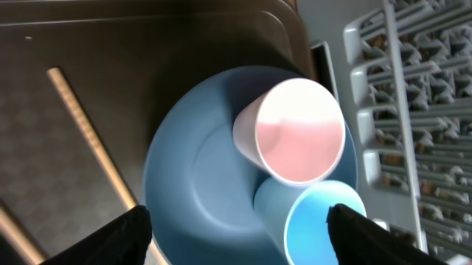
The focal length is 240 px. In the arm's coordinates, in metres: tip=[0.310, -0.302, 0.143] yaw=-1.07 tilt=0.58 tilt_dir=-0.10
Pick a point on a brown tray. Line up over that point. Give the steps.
Brown tray: at (135, 50)
Where the gripper would land: (185, 170)
Gap right in the image ≈ -0.046 m
Gap up in the image ≈ 0.108 m
Image right, in the arm's axes = (cos(yaw), sin(yaw)) = (cos(-1.07), sin(-1.07)) = (0.480, -0.877)
Image up, in the arm's axes = (-sin(yaw), cos(yaw)) = (0.877, 0.480)
Move = gap right · image right + gap up · image up = -0.046 · (0.480, -0.877) + 0.108 · (0.877, 0.480) = (0.073, 0.092) m
Goal = tip + move = (0.310, -0.302) + (0.073, 0.092) = (0.383, -0.210) m
Distance to move = √(0.073² + 0.092²) = 0.117 m
Lined up before moving (within 0.02 m)? 0.117 ≥ 0.02, so no
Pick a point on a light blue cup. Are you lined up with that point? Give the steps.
Light blue cup: at (290, 208)
Where the gripper would land: (185, 170)
Gap right in the image ≈ 0.063 m
Gap up in the image ≈ -0.018 m
Image right, in the arm's axes = (cos(yaw), sin(yaw)) = (cos(-1.07), sin(-1.07)) = (0.480, -0.877)
Image up, in the arm's axes = (-sin(yaw), cos(yaw)) = (0.877, 0.480)
Move = gap right · image right + gap up · image up = 0.063 · (0.480, -0.877) + (-0.018) · (0.877, 0.480) = (0.014, -0.064) m
Goal = tip + move = (0.310, -0.302) + (0.014, -0.064) = (0.324, -0.366) m
Distance to move = √(0.014² + (-0.064)²) = 0.066 m
Lined up (within 0.02 m)? 0.066 ≥ 0.02, so no
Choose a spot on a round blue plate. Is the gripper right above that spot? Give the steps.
Round blue plate: at (202, 180)
Where the gripper would land: (185, 170)
Gap right in the image ≈ 0.017 m
Gap up in the image ≈ -0.012 m
Image right, in the arm's axes = (cos(yaw), sin(yaw)) = (cos(-1.07), sin(-1.07)) = (0.480, -0.877)
Image up, in the arm's axes = (-sin(yaw), cos(yaw)) = (0.877, 0.480)
Move = gap right · image right + gap up · image up = 0.017 · (0.480, -0.877) + (-0.012) · (0.877, 0.480) = (-0.002, -0.021) m
Goal = tip + move = (0.310, -0.302) + (-0.002, -0.021) = (0.308, -0.323) m
Distance to move = √((-0.002)² + (-0.021)²) = 0.021 m
Lined up (within 0.02 m)? 0.021 ≥ 0.02, so no
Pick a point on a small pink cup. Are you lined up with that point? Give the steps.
Small pink cup: at (307, 157)
Where the gripper would land: (185, 170)
Gap right in the image ≈ 0.084 m
Gap up in the image ≈ 0.017 m
Image right, in the arm's axes = (cos(yaw), sin(yaw)) = (cos(-1.07), sin(-1.07)) = (0.480, -0.877)
Image up, in the arm's axes = (-sin(yaw), cos(yaw)) = (0.877, 0.480)
Move = gap right · image right + gap up · image up = 0.084 · (0.480, -0.877) + 0.017 · (0.877, 0.480) = (0.055, -0.066) m
Goal = tip + move = (0.310, -0.302) + (0.055, -0.066) = (0.365, -0.368) m
Distance to move = √(0.055² + (-0.066)²) = 0.086 m
Lined up (within 0.02 m)? 0.086 ≥ 0.02, so no
